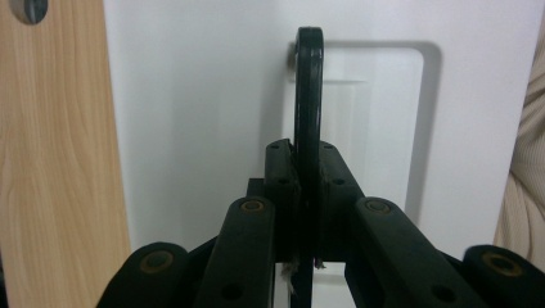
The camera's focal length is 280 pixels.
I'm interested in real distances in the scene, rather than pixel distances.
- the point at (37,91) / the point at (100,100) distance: 82 mm
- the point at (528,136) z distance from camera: 306 mm
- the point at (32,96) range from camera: 329 mm
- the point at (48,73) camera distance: 322 mm
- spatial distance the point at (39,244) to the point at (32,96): 191 mm
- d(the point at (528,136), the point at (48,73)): 549 mm
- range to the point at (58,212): 350 mm
